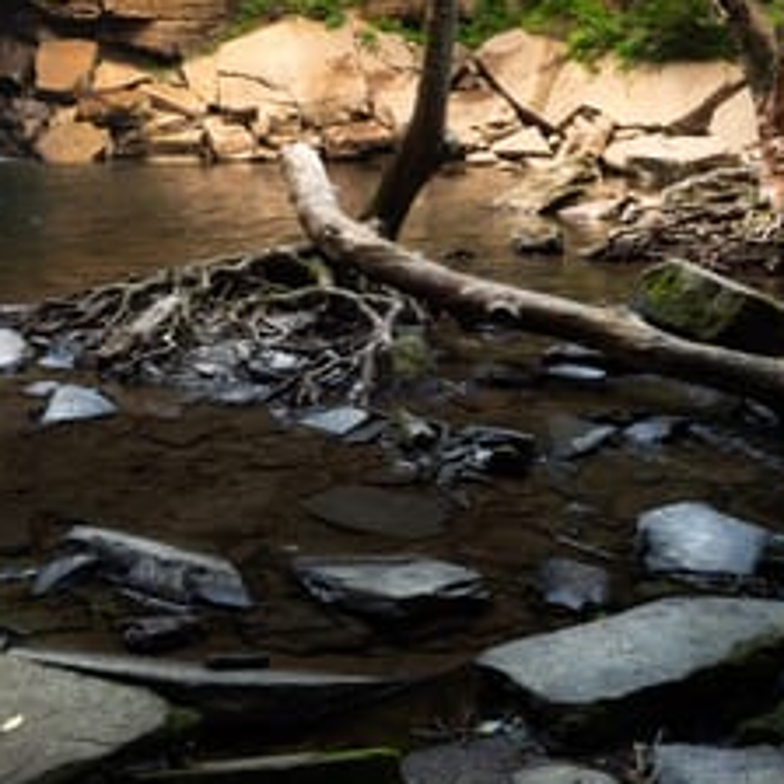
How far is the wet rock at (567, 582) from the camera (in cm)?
371.1
